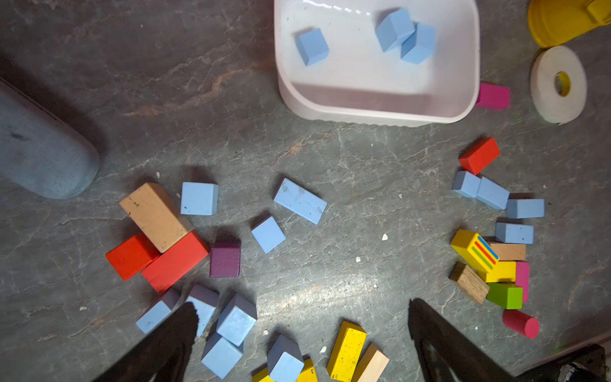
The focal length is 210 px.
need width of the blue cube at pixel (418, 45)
3.8 cm

